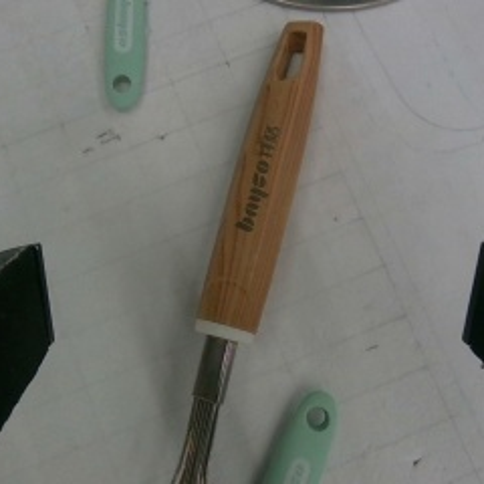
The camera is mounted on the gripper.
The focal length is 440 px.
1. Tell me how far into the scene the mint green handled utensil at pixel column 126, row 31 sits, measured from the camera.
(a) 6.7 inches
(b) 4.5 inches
(a) 6.7 inches
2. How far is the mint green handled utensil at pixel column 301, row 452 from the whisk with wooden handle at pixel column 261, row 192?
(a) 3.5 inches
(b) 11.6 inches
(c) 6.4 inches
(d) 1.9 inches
(a) 3.5 inches
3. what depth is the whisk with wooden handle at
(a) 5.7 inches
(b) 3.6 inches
(a) 5.7 inches
